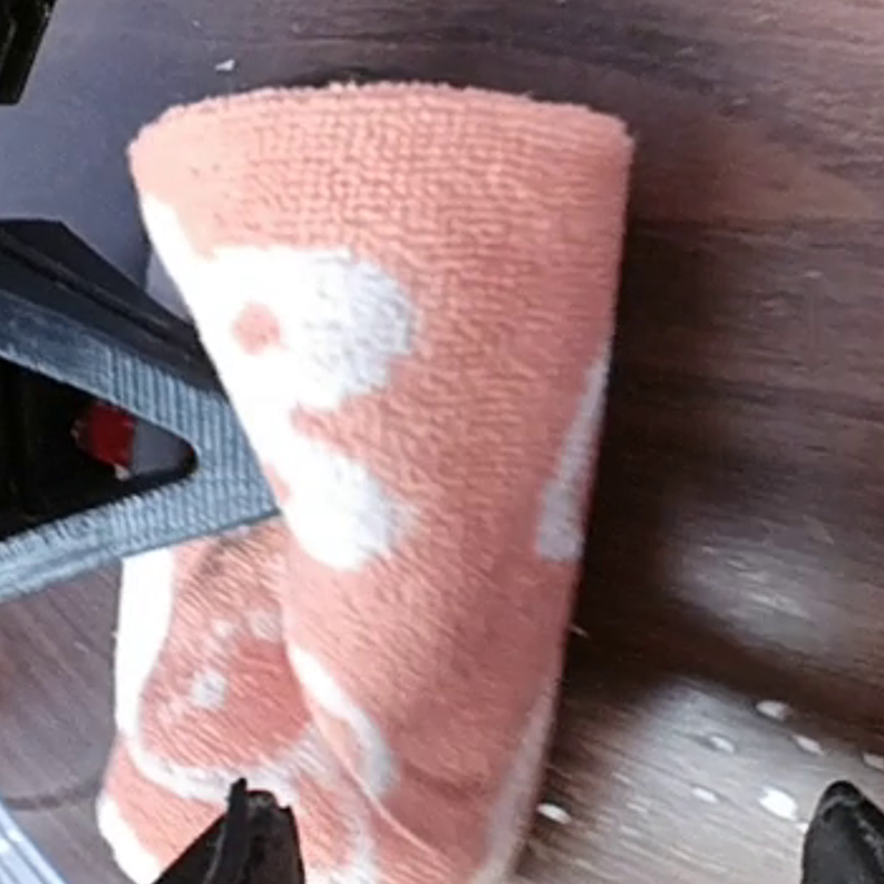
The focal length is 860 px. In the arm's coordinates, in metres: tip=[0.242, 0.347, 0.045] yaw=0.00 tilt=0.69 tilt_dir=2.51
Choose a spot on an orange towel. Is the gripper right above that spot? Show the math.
Orange towel: at (389, 253)
Spot straight below the gripper: (669, 736)
Gap right in the image ~ -0.009 m
Gap up in the image ~ 0.068 m
Image right, in the arm's axes = (cos(yaw), sin(yaw)) = (cos(0.00), sin(0.00)) = (1.000, 0.000)
Image up, in the arm's axes = (-sin(yaw), cos(yaw)) = (0.000, 1.000)
Move = gap right * image right + gap up * image up = -0.009 * (1.000, 0.000) + 0.068 * (0.000, 1.000) = (-0.009, 0.068) m
Goal = tip + move = (0.242, 0.347) + (-0.009, 0.068) = (0.233, 0.415) m
Distance to move = sqrt((-0.009)**2 + 0.068**2) = 0.069 m
Lined up (within 0.02 m)? 0.069 >= 0.02, so no
